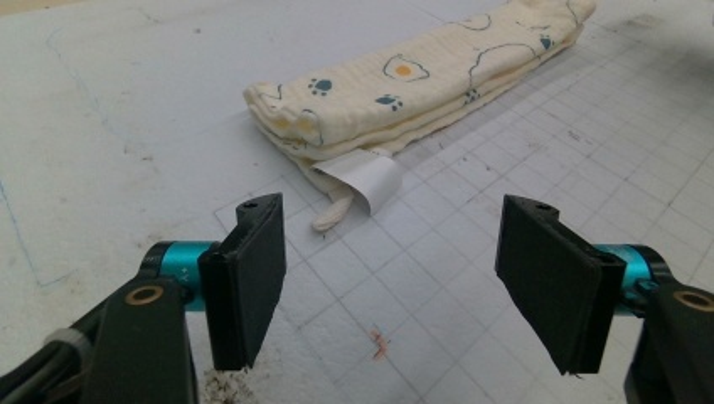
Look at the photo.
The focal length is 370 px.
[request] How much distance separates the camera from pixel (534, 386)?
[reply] about 13.6 centimeters
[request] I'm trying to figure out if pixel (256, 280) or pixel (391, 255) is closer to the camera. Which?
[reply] pixel (256, 280)
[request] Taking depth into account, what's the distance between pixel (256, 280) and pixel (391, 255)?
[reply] about 9.8 centimeters
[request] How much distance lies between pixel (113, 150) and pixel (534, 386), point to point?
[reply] about 22.8 centimeters
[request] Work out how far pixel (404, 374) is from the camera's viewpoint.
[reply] about 13.5 centimeters
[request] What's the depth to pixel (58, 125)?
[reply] about 20.4 centimeters
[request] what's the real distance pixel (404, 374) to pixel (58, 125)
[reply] about 22.6 centimeters
